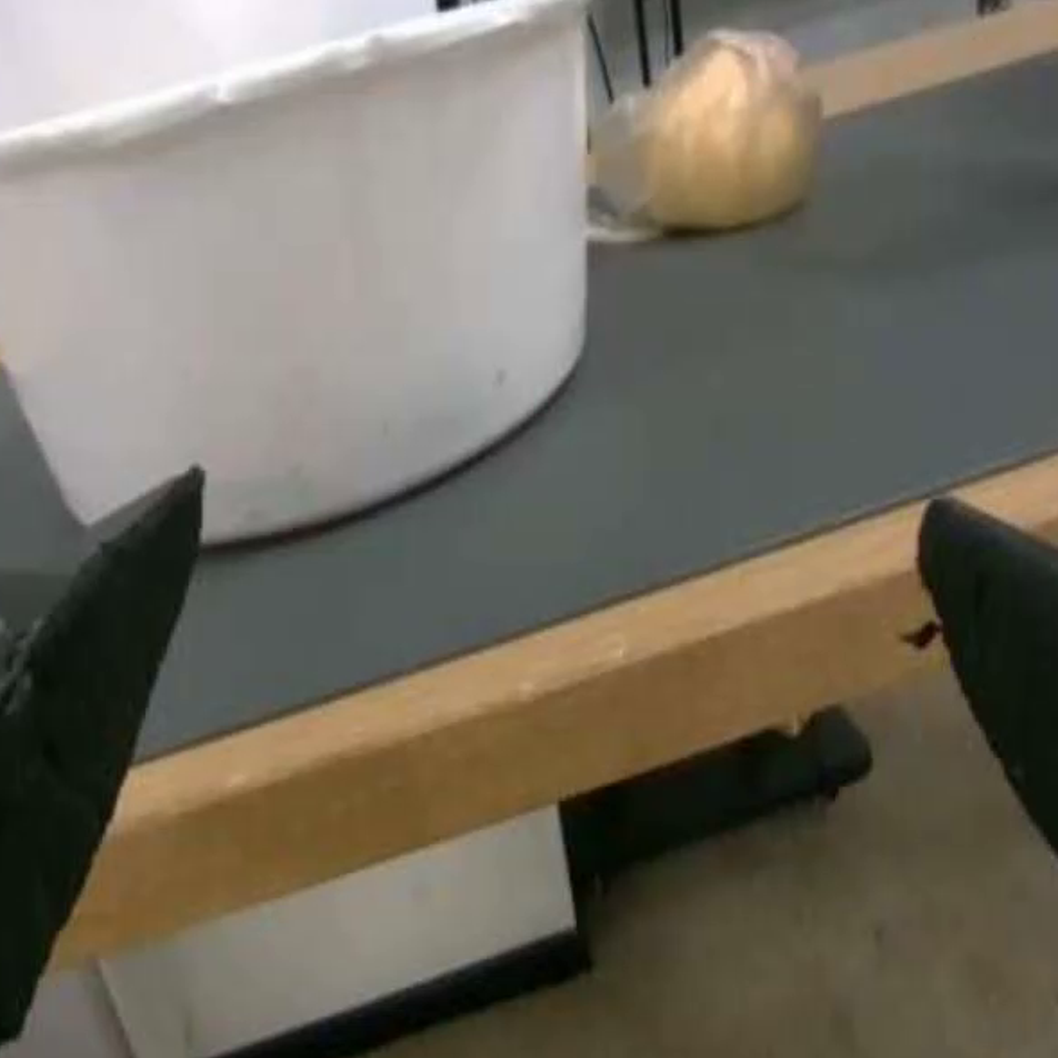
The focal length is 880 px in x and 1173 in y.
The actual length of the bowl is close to 18.0 centimeters.
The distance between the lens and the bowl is 23.0 centimeters.
